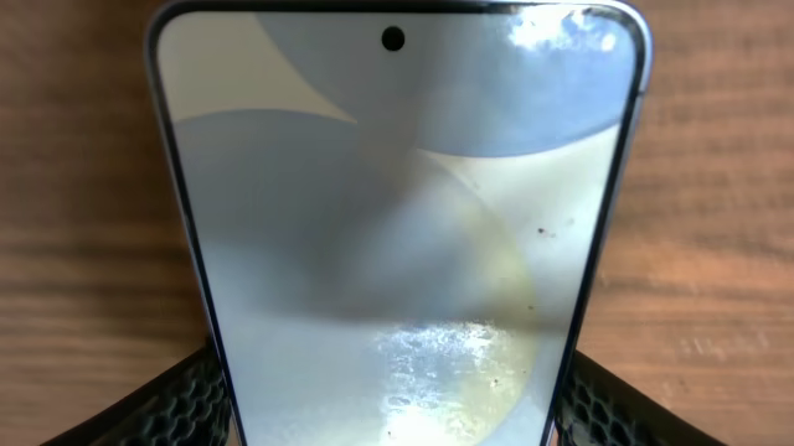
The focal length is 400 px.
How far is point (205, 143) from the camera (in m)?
0.070
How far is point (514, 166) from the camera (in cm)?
7.1
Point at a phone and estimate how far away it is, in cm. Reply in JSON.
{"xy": [398, 134], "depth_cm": 6.9}
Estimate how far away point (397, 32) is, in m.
0.063
